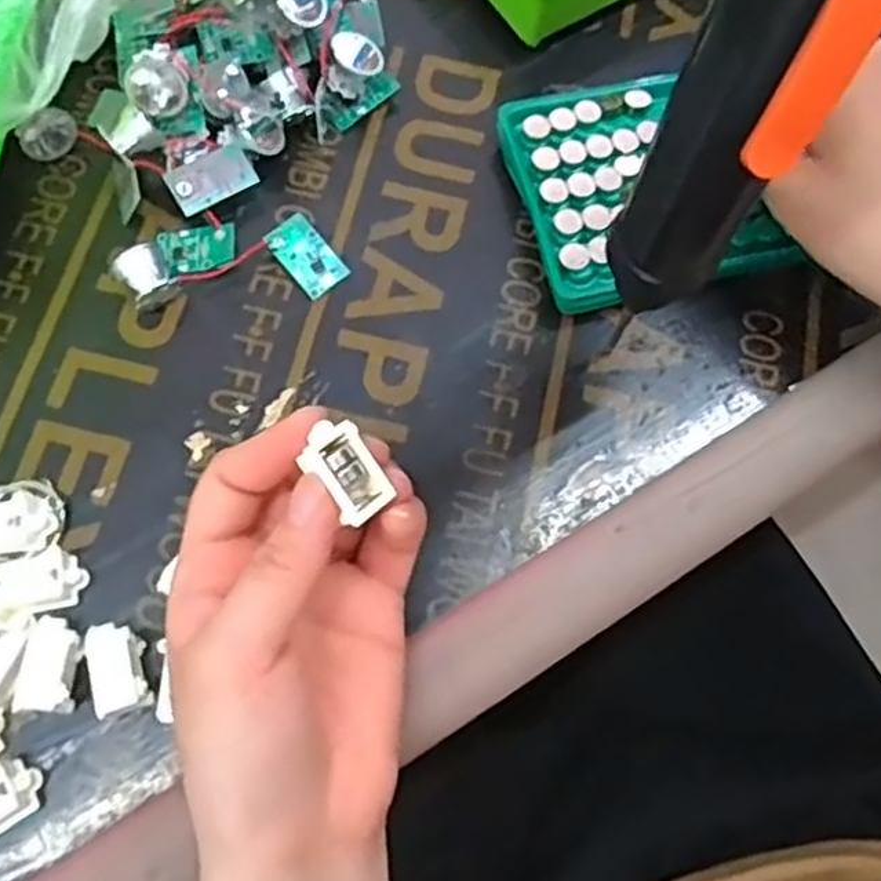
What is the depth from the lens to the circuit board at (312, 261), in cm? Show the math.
Edges: (279, 223), (332, 288)
Actual size parallel to the image plane ~ 3.4 cm
Size in the image = sqrt((332 - 279)**2 + (288 - 223)**2) = 84 px
Focal length ~ 870 px
Depth = focal length * actual size / size in the image = 870 * 3.4 / 84 = 35.2 cm
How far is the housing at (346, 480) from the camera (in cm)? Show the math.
Edges: (315, 423), (381, 512)
Actual size parallel to the image plane ~ 3.2 cm
Size in the image = sqrt((381 - 315)**2 + (512 - 423)**2) = 111 px
Depth = focal length * actual size / size in the image = 870 * 3.2 / 111 = 25.1 cm
